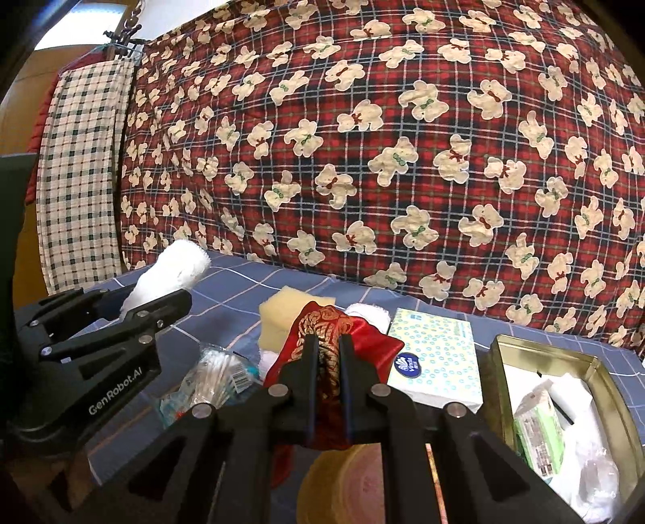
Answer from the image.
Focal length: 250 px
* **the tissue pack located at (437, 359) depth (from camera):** 185 mm.
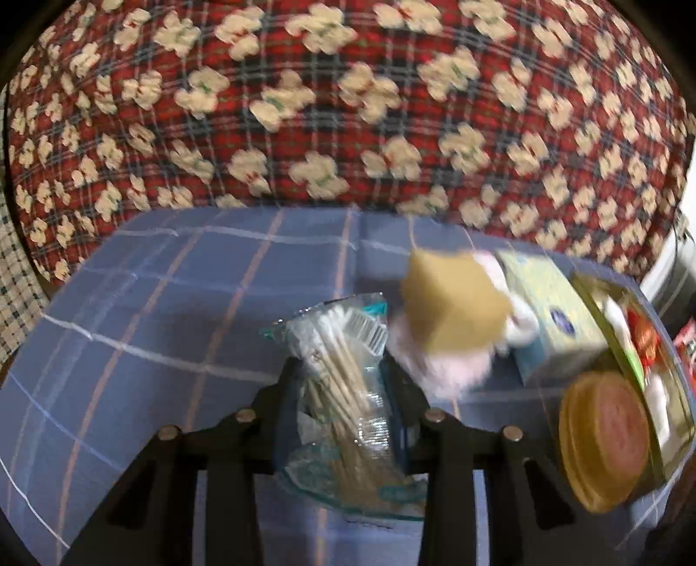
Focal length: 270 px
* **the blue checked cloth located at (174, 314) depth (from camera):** 200 mm.
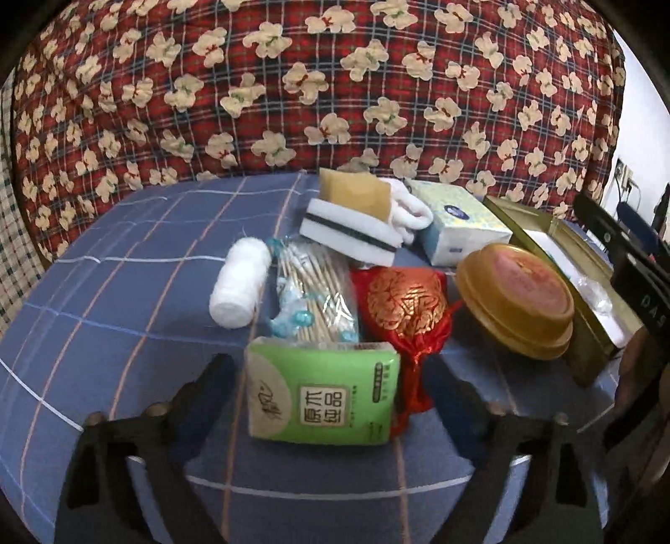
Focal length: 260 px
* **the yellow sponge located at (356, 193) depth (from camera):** 202 mm.
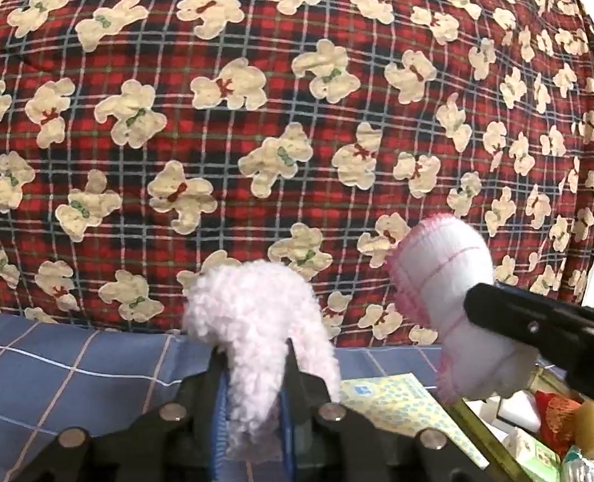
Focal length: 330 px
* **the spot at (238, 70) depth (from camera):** 301 mm.
